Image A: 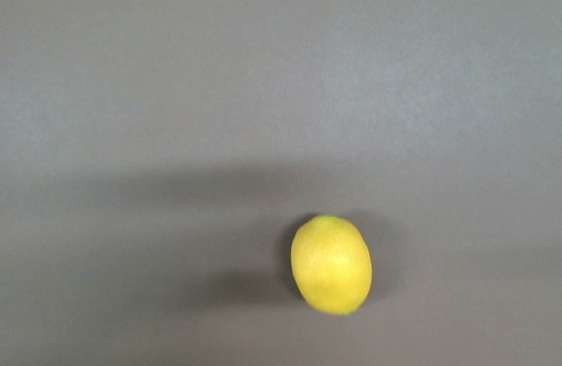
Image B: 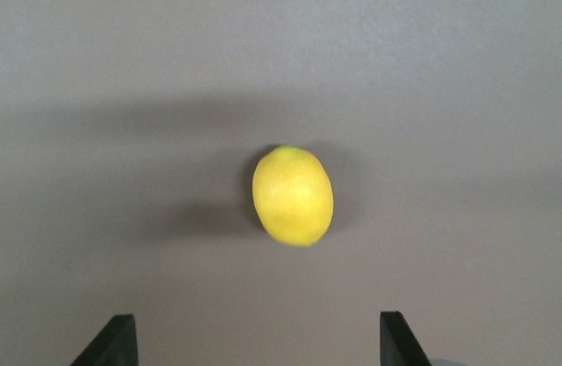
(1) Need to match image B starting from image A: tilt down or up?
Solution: down
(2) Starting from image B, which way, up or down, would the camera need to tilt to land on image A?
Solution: up
